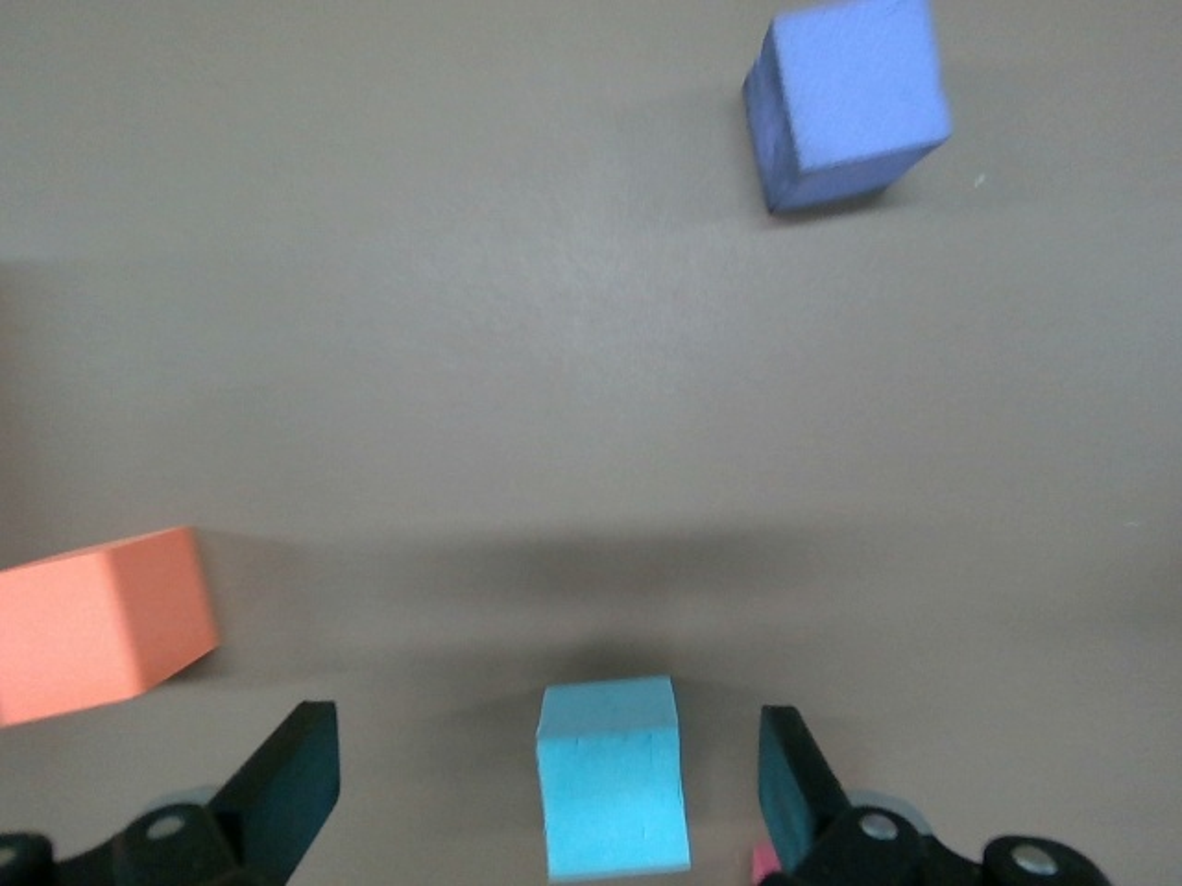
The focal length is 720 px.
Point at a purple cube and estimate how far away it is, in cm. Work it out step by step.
Location: (846, 109)
Edge pixels: (749, 119), (939, 81)
Span in the image = sqrt((939 - 749)**2 + (119 - 81)**2) = 194 px
Real span ~ 7.9 cm
Depth = focal length * real span / span in the image = 720 * 7.9 / 194 = 29.3 cm
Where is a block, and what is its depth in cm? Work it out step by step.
Location: (100, 622)
Edge pixels: (79, 550), (113, 699)
Span in the image = sqrt((113 - 79)**2 + (699 - 550)**2) = 153 px
Real span ~ 6.2 cm
Depth = focal length * real span / span in the image = 720 * 6.2 / 153 = 29.2 cm
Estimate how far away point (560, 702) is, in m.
0.329
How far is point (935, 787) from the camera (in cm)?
35.0
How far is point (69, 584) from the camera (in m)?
0.285
